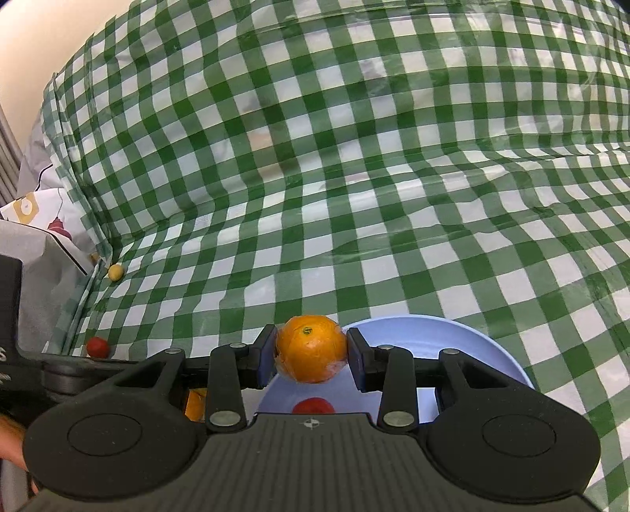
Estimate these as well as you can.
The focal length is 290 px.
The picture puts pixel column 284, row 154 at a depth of 411 millimeters.
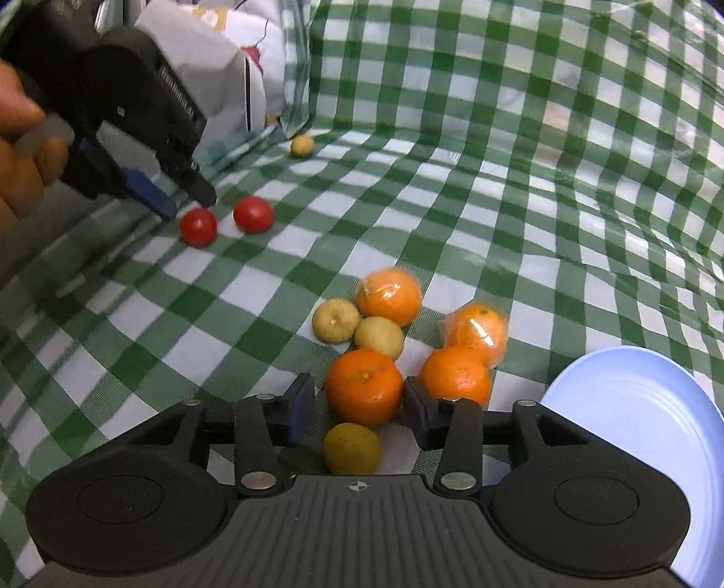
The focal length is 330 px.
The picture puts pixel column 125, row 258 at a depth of 237 millimeters.
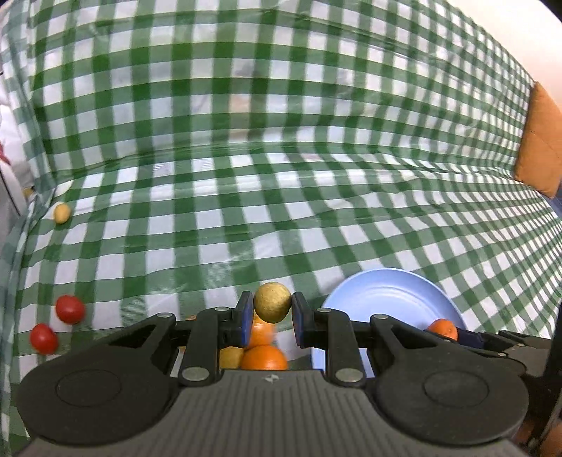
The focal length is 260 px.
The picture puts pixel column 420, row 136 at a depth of 505 millimeters.
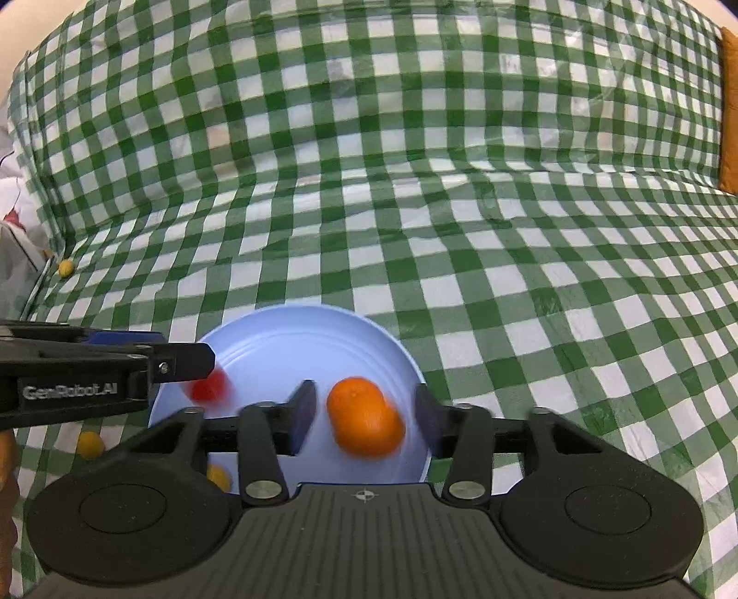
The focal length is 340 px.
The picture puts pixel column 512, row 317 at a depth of 273 millimeters.
